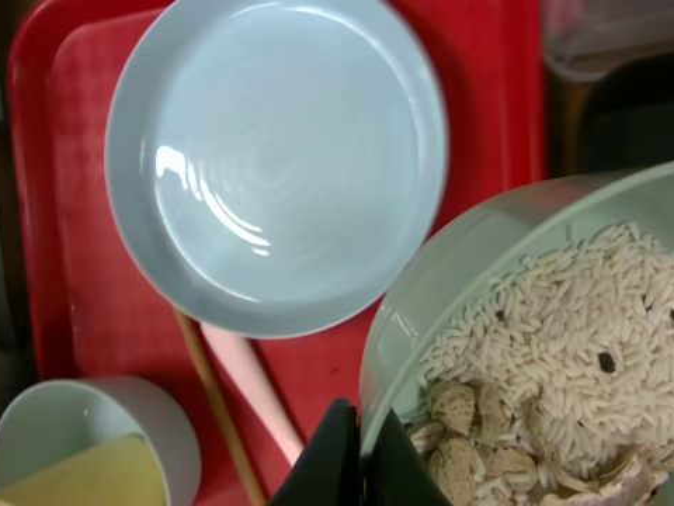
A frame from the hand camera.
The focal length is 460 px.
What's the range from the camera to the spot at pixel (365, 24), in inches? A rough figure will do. Looks like 8 inches.
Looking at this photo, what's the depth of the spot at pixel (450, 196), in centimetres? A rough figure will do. It's 22 centimetres away.
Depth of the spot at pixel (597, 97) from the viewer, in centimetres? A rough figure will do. That's 20 centimetres.
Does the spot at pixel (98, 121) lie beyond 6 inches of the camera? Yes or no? Yes.
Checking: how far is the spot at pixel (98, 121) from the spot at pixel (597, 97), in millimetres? approx 273 millimetres
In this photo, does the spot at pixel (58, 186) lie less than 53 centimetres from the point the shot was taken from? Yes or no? Yes.
